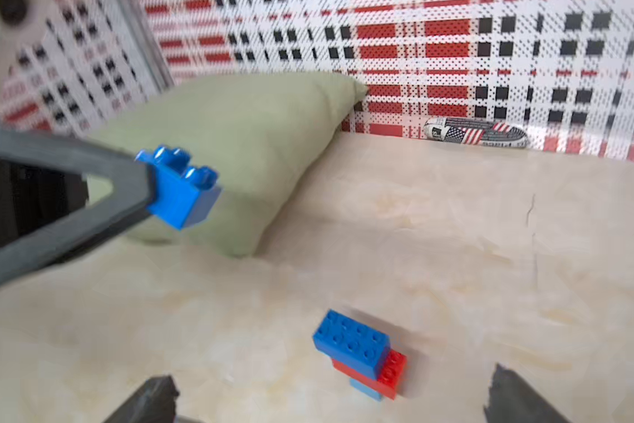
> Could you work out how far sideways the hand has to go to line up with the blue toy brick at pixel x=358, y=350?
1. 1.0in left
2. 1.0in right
2
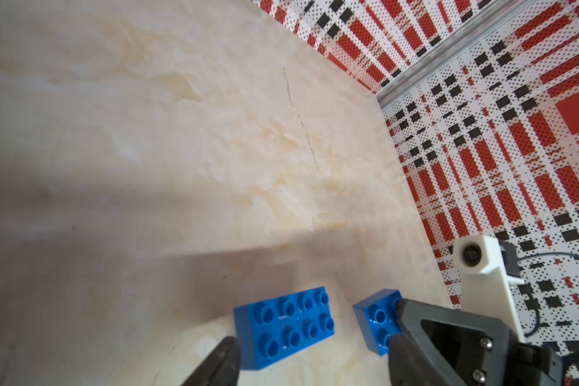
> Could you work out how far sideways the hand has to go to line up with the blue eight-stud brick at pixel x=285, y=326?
0.7in left
